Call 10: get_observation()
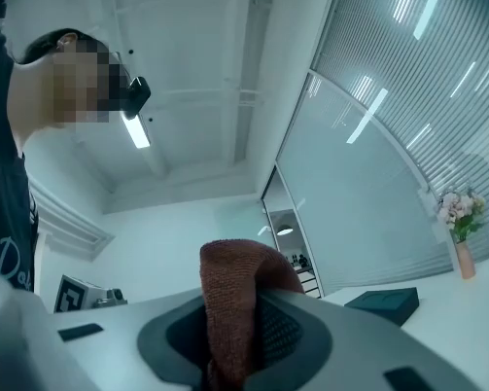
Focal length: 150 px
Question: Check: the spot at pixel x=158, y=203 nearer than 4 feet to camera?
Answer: no

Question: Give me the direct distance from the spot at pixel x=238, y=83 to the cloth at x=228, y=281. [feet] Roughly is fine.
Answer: 8

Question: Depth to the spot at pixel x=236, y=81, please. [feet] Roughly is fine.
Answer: 6

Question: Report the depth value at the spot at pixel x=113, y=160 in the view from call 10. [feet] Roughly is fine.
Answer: 7

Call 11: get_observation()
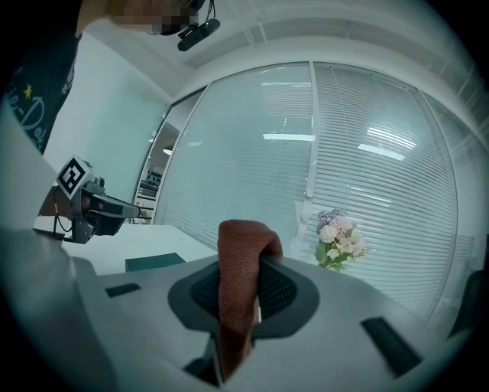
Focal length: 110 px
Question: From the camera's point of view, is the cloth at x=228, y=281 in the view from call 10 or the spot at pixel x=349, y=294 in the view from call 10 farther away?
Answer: spot at pixel x=349, y=294 in the view from call 10

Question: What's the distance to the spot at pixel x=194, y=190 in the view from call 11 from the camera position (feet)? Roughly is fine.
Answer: 2

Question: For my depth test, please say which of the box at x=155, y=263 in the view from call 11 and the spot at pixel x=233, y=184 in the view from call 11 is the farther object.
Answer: spot at pixel x=233, y=184 in the view from call 11

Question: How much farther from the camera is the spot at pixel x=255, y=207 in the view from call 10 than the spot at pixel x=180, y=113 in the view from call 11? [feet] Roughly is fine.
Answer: 3

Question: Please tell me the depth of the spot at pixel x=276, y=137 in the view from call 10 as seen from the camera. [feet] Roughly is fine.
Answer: 6

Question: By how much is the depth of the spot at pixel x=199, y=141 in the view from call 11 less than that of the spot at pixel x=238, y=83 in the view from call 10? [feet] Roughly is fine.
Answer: 3

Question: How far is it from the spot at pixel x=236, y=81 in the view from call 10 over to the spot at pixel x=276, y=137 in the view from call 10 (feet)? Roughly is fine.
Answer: 3

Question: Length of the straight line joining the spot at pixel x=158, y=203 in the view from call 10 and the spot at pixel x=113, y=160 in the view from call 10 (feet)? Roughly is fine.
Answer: 4

